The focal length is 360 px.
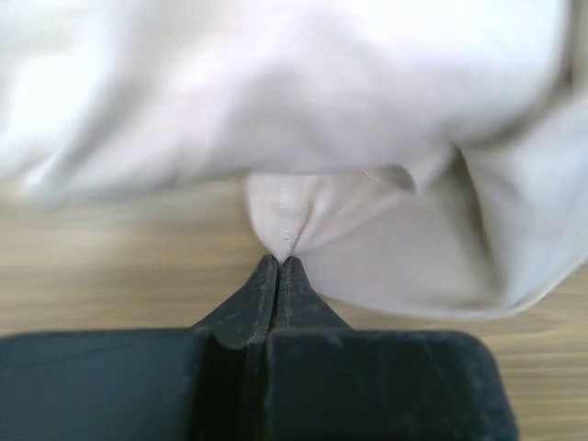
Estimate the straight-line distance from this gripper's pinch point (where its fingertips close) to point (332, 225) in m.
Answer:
0.031

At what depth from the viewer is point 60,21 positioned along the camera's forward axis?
0.139 metres

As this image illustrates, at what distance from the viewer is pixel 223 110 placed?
14.2 centimetres

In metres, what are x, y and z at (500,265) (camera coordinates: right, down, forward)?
(0.096, 0.019, 0.168)

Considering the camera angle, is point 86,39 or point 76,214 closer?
point 86,39

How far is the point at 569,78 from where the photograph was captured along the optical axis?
146 mm

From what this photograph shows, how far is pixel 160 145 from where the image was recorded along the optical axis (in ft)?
0.479

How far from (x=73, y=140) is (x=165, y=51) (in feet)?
0.170

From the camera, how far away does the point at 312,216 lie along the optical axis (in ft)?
0.527

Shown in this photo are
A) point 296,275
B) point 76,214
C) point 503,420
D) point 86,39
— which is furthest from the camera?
point 76,214

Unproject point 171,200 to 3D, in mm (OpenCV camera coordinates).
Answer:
(-57, -11, 163)

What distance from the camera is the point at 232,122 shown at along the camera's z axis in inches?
5.63

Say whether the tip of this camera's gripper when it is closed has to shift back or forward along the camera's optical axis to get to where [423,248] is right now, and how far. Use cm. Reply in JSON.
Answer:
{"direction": "forward", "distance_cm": 2.0}

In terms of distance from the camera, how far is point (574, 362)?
188 millimetres

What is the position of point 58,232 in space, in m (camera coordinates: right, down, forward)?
(-0.111, 0.003, 0.166)

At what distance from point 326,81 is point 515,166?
0.086 m

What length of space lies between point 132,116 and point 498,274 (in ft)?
0.584

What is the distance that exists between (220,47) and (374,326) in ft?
0.469

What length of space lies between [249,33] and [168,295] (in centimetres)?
12.3

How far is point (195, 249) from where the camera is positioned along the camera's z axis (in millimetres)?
169

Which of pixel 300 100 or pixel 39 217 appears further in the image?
pixel 39 217

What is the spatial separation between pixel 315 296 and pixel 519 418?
0.578ft

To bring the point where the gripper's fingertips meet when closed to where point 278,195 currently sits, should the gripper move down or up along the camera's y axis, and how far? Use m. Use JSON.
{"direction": "up", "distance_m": 0.030}

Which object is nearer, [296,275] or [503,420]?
[503,420]

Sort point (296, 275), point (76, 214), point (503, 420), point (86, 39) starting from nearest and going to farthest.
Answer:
point (503, 420), point (296, 275), point (86, 39), point (76, 214)

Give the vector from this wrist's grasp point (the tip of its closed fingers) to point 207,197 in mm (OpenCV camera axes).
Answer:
(-35, -29, 13)

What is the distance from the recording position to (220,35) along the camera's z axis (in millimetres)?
139
